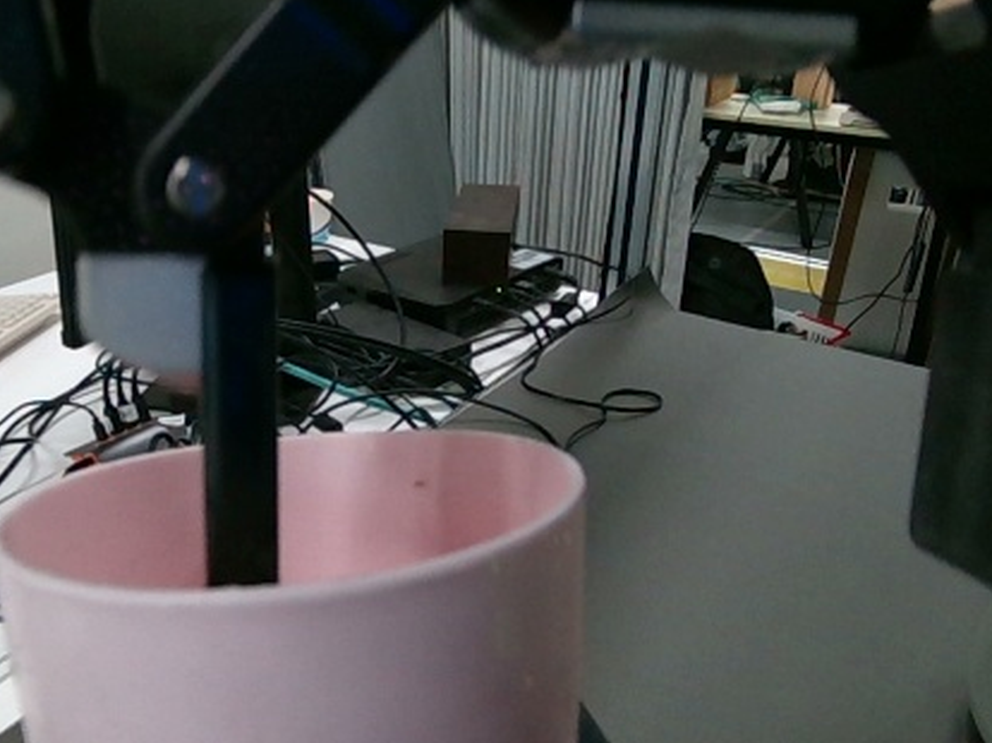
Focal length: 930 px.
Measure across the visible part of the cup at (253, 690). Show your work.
True size ≈ 6.1 cm
Edge pixels: (20, 690), (578, 690)
Size in pixels = 578 - 20 = 558 px
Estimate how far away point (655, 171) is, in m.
1.19
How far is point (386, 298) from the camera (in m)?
1.12
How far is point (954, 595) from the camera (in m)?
0.68
